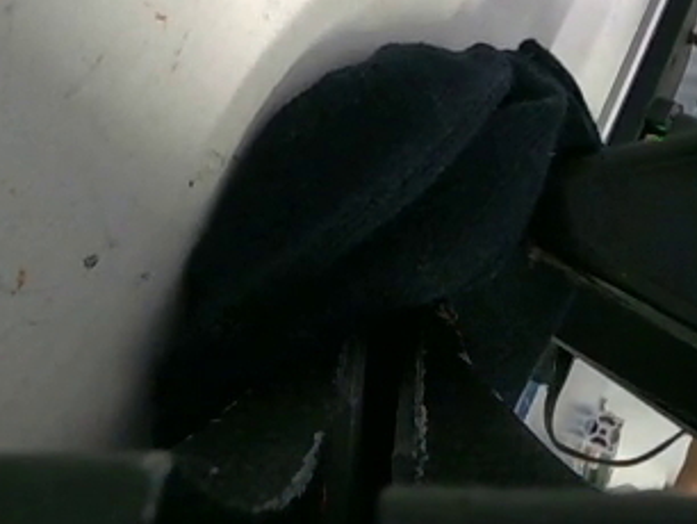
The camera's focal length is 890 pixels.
Q1. please estimate depth for point (636, 69)
[A] 705 millimetres [B] 364 millimetres
A1. [B]

Q2. Is the camera closer to point (472, 459) than to point (281, 304)?
[A] Yes [B] No
A2. [A]

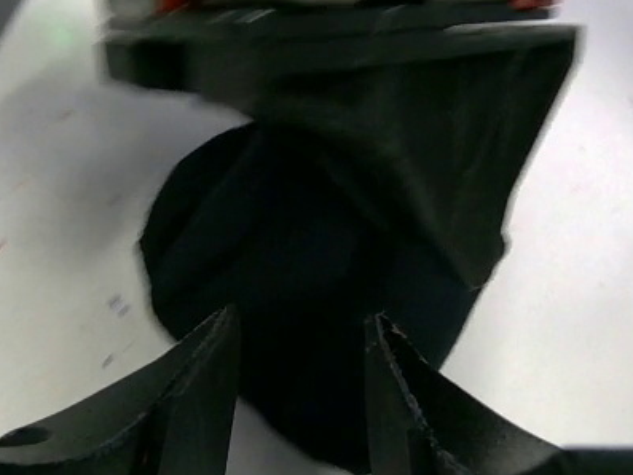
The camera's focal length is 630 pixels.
Q3. please estimate depth for point (515, 238)
[A] 246 millimetres [B] 164 millimetres
A3. [A]

Q4. Is the camera closer to point (582, 75) than to point (21, 420)?
[A] Yes [B] No
A4. [B]

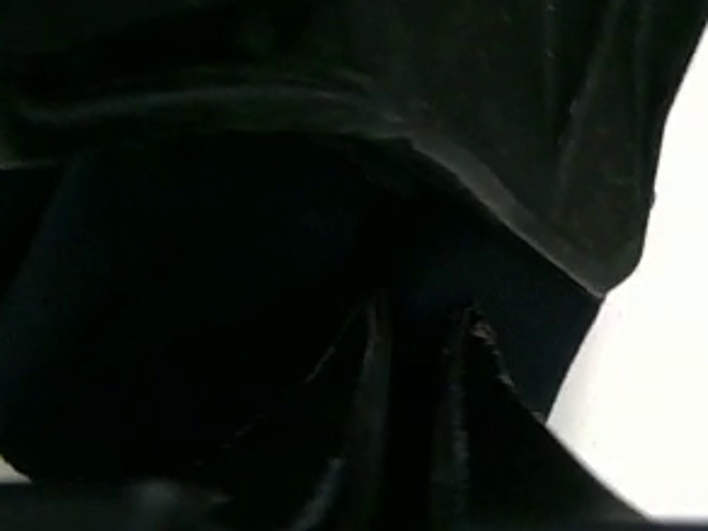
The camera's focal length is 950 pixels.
Q5. please estimate depth for point (488, 297)
[A] 83 millimetres [B] 256 millimetres [C] 146 millimetres
A5. [C]

Q6. Is the camera closer to point (541, 498) than to point (706, 343)?
[A] Yes [B] No
A6. [A]

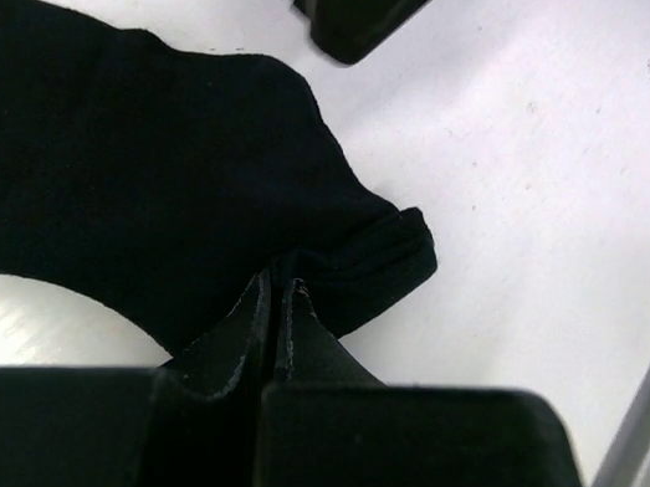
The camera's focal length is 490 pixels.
Q7. please estimate depth for point (525, 285)
[A] 103 millimetres [B] 204 millimetres [C] 287 millimetres [D] 145 millimetres
A7. [B]

Q8. Is the camera closer to point (9, 124) than to point (576, 265)?
[A] Yes [B] No
A8. [A]

